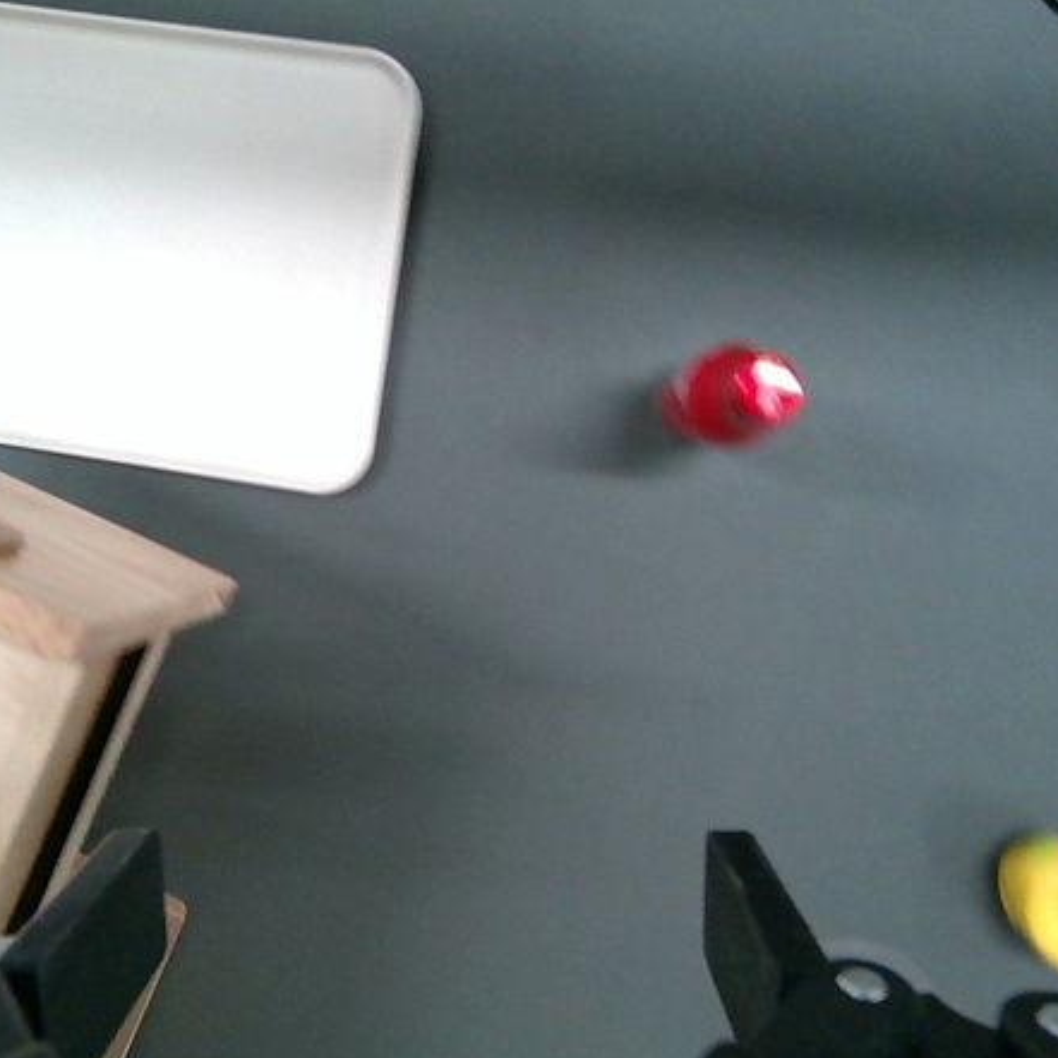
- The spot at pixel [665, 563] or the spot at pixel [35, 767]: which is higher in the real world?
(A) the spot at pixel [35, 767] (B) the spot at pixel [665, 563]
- A
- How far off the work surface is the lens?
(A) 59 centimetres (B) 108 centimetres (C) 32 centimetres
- A
